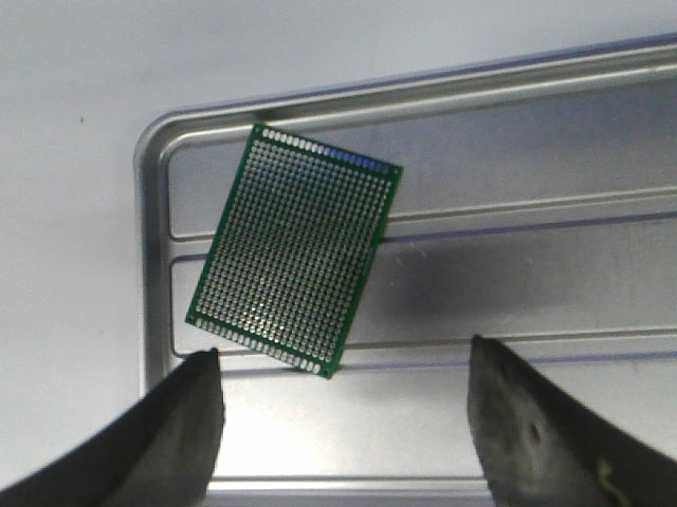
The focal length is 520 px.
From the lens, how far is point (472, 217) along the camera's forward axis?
17.6cm

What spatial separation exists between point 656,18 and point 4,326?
0.26m

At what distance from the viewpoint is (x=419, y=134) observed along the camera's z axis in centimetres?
17.9

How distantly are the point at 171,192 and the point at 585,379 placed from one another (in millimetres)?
158

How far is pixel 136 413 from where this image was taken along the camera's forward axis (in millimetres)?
86

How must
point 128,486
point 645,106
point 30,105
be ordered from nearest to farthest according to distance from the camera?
point 128,486, point 645,106, point 30,105

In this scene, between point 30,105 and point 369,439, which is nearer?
point 369,439

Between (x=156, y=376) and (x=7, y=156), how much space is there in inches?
4.20

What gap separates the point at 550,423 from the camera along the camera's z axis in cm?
8.0

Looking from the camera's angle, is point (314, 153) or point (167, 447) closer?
point (167, 447)

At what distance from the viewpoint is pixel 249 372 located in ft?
0.61

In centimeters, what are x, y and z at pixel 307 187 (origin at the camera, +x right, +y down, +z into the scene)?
(-1.3, -2.0, 18.7)

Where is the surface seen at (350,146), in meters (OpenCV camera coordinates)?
(0.003, -0.035, 0.185)

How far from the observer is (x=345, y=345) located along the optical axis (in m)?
0.18

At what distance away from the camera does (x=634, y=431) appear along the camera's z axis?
0.534 feet

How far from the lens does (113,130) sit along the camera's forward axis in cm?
20.0

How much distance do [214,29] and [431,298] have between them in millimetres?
127
